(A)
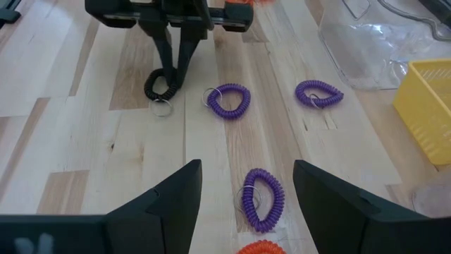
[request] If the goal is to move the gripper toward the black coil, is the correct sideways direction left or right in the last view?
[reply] left
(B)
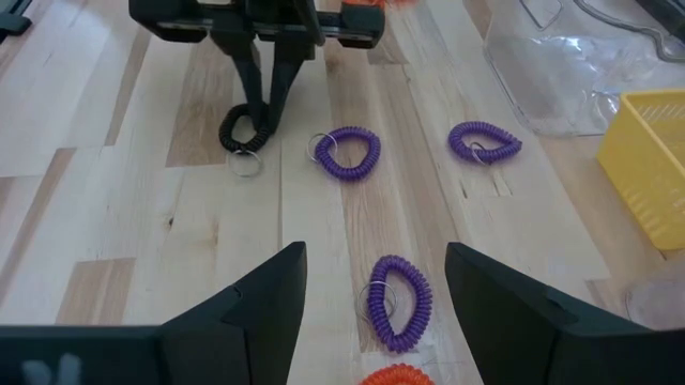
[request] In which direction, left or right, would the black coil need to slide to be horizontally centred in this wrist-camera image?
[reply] right
